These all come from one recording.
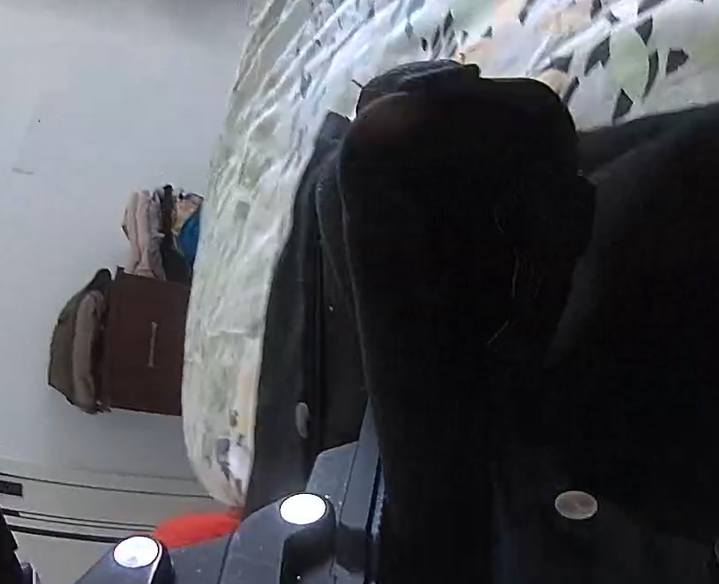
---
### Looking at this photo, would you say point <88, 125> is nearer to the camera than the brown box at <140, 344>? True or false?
False.

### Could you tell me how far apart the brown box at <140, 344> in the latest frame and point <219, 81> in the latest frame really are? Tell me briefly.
Around 1.31 meters, point to point.

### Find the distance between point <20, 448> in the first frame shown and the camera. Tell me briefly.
About 1.76 meters.

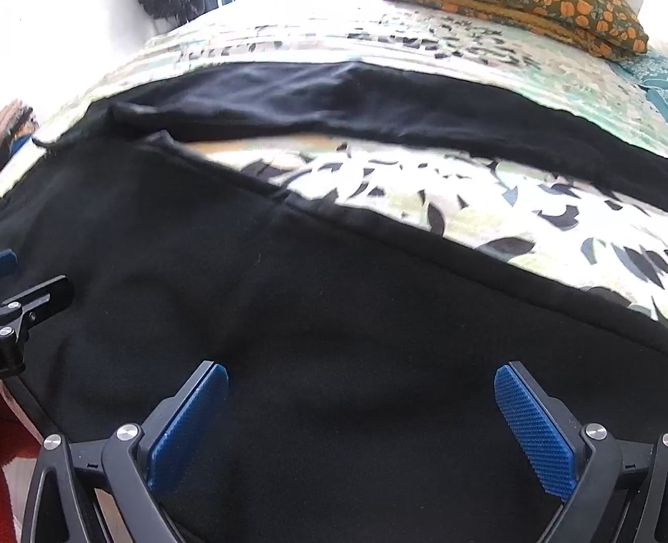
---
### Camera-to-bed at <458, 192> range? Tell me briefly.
0.19 meters from the camera.

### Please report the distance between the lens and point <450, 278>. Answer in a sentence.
I'd estimate 0.13 meters.

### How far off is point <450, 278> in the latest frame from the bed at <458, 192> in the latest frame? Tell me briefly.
roughly 0.08 meters

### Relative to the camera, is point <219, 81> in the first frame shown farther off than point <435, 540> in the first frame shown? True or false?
True.

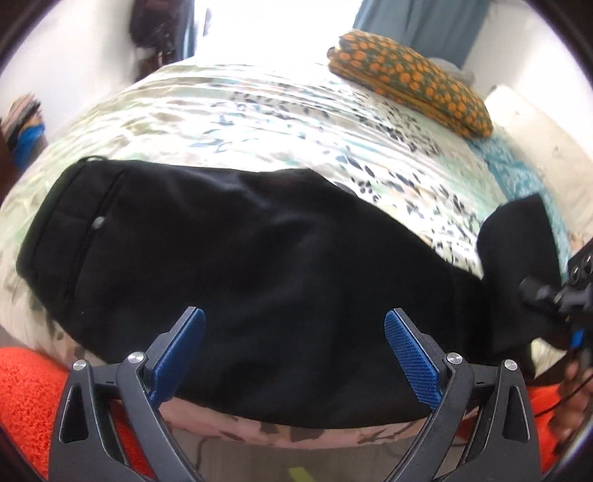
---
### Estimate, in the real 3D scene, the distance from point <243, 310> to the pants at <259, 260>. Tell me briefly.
~0.04 meters

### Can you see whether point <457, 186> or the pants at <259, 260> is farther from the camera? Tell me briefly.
point <457, 186>

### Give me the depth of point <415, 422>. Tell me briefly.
0.14 meters from the camera.

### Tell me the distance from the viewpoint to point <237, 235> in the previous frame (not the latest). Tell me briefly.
Approximately 0.15 meters.

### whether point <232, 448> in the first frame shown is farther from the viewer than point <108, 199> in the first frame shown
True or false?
False.

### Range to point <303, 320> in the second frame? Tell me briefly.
Looks like 0.13 meters.

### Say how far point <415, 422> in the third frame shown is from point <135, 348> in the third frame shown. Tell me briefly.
Estimated: 0.24 meters.

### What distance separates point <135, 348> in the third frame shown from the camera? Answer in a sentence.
The depth is 0.12 meters.

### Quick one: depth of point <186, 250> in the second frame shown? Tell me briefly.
Roughly 0.15 meters from the viewpoint.

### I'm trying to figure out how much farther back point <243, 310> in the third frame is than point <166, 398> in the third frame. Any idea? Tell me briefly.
by 0.10 meters

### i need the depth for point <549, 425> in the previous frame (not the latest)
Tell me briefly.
Maybe 0.06 meters.

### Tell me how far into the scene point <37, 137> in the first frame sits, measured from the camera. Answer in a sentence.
Its depth is about 1.88 meters.

